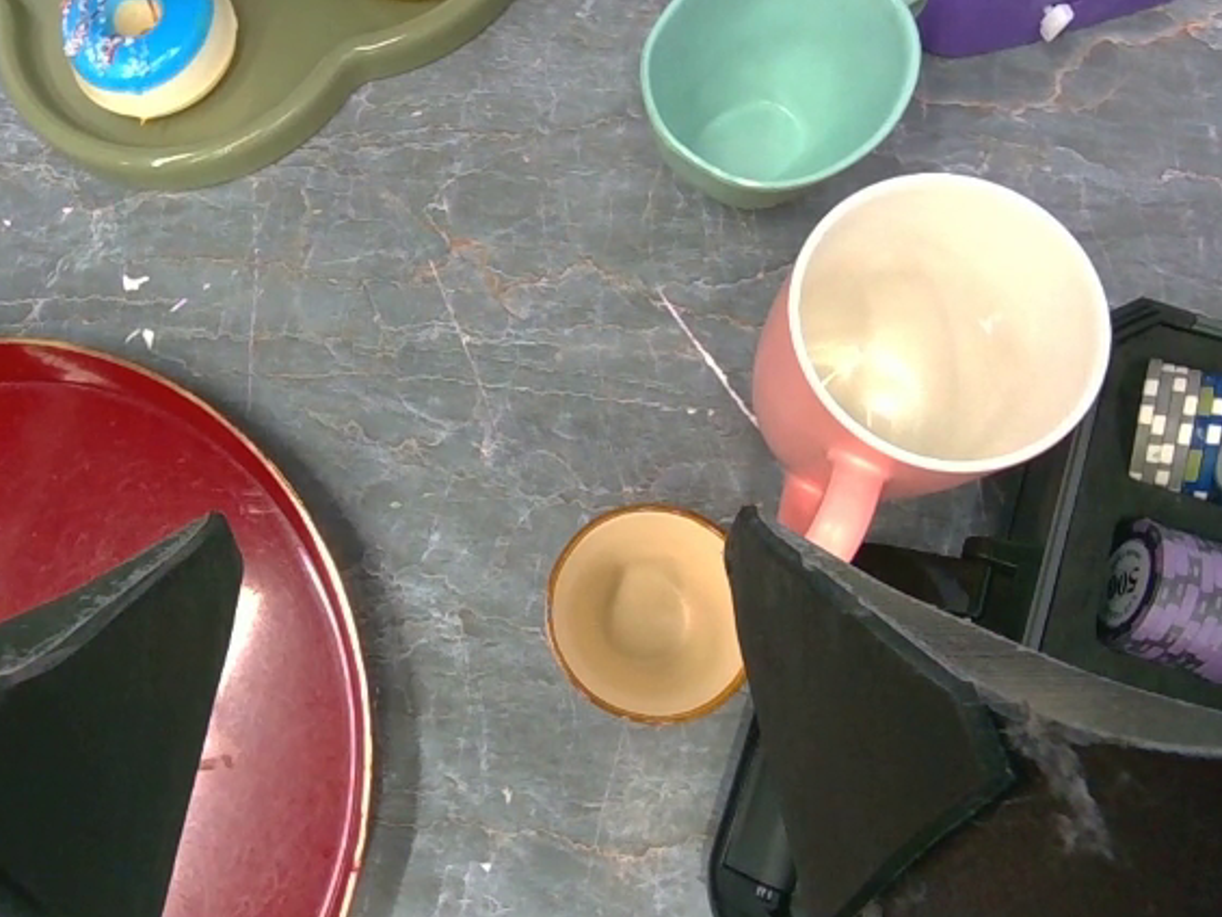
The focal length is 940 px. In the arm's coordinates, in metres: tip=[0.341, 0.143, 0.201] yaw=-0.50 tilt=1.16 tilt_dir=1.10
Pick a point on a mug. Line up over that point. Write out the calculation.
Mug: pixel (937, 331)
Spot straight below the gripper: (526, 621)
Error right in the image: about 0.136 m
Error up in the image: about 0.088 m
Image right, in the arm's axes = (cos(yaw), sin(yaw)) = (cos(-0.50), sin(-0.50)) = (0.878, -0.479)
Image up, in the arm's axes = (-sin(yaw), cos(yaw)) = (0.479, 0.878)
Move = error right * image right + error up * image up = 0.136 * (0.878, -0.479) + 0.088 * (0.479, 0.878) = (0.162, 0.012) m
Goal = tip + move = (0.341, 0.143) + (0.162, 0.012) = (0.503, 0.155) m
Length of the move = sqrt(0.162^2 + 0.012^2) = 0.162 m
Lined up before the move (within 0.02 m)? 0.162 >= 0.02, so no
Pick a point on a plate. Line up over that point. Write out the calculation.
Plate: pixel (40, 455)
Spot straight below the gripper: (526, 621)
Error right in the image: about -0.187 m
Error up in the image: about 0.064 m
Image right, in the arm's axes = (cos(yaw), sin(yaw)) = (cos(-0.50), sin(-0.50)) = (0.878, -0.479)
Image up, in the arm's axes = (-sin(yaw), cos(yaw)) = (0.479, 0.878)
Move = error right * image right + error up * image up = -0.187 * (0.878, -0.479) + 0.064 * (0.479, 0.878) = (-0.134, 0.146) m
Goal = tip + move = (0.341, 0.143) + (-0.134, 0.146) = (0.207, 0.289) m
Length of the move = sqrt((-0.134)^2 + 0.146^2) = 0.198 m
Lined up before the move (within 0.02 m)? 0.198 >= 0.02, so no
